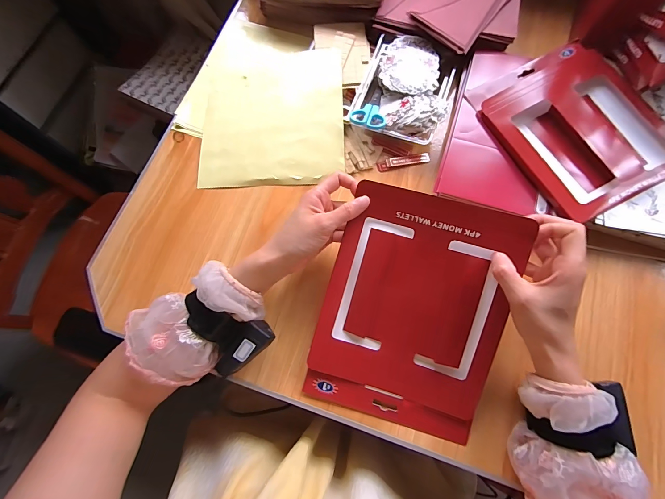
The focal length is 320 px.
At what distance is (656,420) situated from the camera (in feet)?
1.163

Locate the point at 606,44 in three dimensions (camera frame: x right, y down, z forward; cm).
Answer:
(39.6, -29.6, 45.8)

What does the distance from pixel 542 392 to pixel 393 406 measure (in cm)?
15.2

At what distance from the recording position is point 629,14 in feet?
1.391

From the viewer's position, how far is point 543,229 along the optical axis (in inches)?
12.64

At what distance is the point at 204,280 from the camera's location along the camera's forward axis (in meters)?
0.338

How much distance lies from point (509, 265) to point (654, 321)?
0.763 feet

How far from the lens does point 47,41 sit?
0.840 meters

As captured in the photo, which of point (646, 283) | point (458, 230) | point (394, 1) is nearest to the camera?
point (458, 230)

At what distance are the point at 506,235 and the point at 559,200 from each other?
0.437ft

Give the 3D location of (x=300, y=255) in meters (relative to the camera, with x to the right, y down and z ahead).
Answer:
(-0.036, 0.006, 0.357)

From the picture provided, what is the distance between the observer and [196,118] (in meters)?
0.503

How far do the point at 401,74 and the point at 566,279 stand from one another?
1.142 feet

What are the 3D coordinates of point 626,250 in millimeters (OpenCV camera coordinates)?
(381, 1, 411)

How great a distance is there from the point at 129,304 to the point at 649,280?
669 mm

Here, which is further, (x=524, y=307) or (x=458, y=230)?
(x=458, y=230)

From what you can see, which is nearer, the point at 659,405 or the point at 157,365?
the point at 157,365

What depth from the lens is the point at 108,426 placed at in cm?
30.1

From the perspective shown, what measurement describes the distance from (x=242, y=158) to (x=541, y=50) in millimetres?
507

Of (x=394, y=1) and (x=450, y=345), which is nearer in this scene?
(x=450, y=345)

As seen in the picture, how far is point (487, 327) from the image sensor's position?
1.120 feet

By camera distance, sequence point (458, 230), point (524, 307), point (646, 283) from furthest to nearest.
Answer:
1. point (646, 283)
2. point (458, 230)
3. point (524, 307)

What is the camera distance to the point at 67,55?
2.954 feet
